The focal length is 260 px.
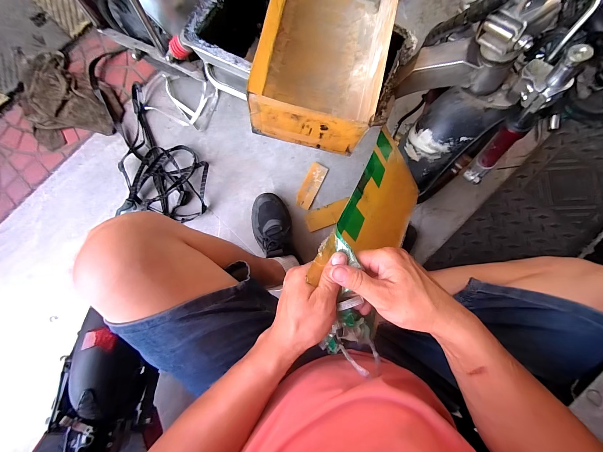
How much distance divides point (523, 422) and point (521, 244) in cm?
64.3

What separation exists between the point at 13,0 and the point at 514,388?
1.416 meters

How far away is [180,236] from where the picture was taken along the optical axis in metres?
0.341

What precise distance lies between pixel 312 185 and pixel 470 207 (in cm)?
47.5

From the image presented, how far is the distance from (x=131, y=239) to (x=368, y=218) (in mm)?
312

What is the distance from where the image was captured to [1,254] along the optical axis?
0.714 m

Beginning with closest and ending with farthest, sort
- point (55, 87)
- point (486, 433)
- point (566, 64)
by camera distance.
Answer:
1. point (486, 433)
2. point (566, 64)
3. point (55, 87)

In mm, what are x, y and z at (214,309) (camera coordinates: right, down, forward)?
(-114, 109, 337)

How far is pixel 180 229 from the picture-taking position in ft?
1.164

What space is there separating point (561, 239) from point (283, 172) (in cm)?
79.2

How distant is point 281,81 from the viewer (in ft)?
1.527

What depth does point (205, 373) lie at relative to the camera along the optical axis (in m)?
0.352

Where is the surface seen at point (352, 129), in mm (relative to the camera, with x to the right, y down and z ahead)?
(74, -139, 374)

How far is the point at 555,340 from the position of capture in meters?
0.352

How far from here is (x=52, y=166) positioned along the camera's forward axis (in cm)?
73.1

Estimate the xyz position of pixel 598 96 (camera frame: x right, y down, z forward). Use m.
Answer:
(0.875, -0.383, 0.760)

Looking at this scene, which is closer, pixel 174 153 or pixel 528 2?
pixel 528 2

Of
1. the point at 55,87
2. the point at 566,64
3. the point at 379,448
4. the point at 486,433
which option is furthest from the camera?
the point at 55,87

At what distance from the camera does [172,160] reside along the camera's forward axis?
28.07 inches

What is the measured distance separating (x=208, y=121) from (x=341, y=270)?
0.639 meters

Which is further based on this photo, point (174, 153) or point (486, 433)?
point (174, 153)

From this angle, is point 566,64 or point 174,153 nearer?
point 566,64

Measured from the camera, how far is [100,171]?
0.725 m
